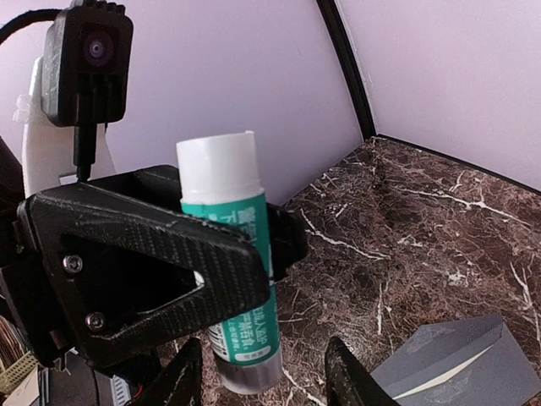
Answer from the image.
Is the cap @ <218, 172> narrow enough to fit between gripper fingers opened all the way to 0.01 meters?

no

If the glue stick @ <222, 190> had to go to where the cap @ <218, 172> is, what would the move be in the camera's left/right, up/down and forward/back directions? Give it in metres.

left 0.001 meters, then up 0.004 meters, then back 0.000 meters

